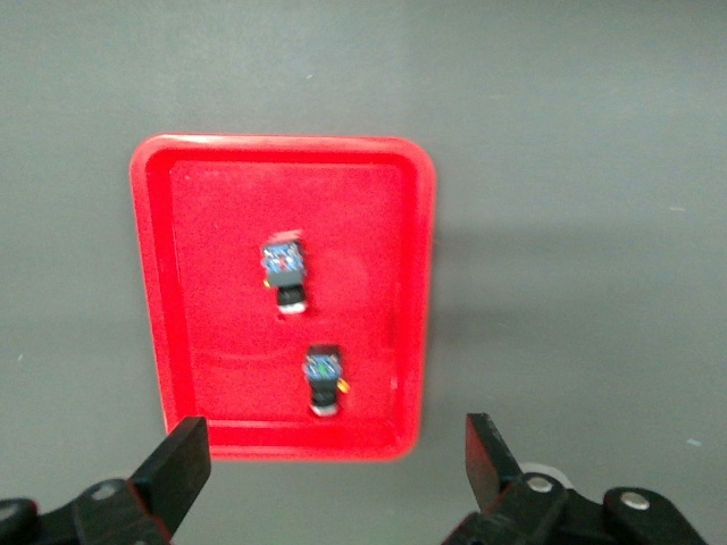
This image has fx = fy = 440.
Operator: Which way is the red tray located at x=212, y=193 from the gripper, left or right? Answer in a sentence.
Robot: Horizontally, the red tray located at x=212, y=193 is offset from the gripper to the left.
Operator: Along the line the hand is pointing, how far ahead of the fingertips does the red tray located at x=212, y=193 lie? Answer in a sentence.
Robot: The forward offset of the red tray located at x=212, y=193 from the gripper's fingertips along the tool axis is 24.9 cm.
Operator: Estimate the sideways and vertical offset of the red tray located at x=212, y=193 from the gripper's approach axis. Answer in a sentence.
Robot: To line the gripper up with the red tray located at x=212, y=193 in its own frame, it should move 13.1 cm left and 11.8 cm up.
